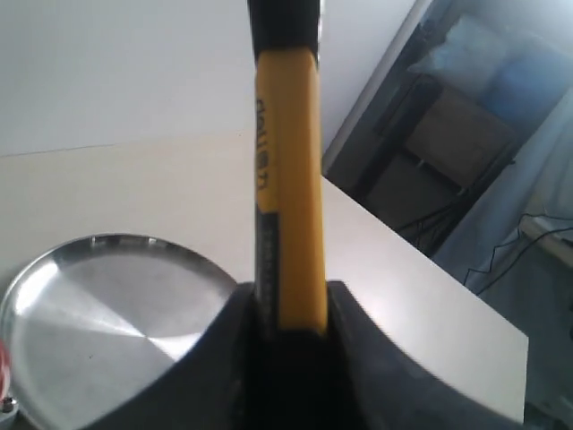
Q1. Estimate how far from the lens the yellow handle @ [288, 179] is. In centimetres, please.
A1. The depth is 8.6 centimetres.

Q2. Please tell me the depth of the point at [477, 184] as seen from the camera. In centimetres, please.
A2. The depth is 263.8 centimetres.

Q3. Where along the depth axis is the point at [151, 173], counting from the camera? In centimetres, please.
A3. It's 67.3 centimetres away.

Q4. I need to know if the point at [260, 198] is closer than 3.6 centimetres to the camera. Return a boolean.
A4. False

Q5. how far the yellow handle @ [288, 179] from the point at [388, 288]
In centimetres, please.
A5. My estimate is 68.2 centimetres.

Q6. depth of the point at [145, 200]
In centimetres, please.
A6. The depth is 61.2 centimetres.

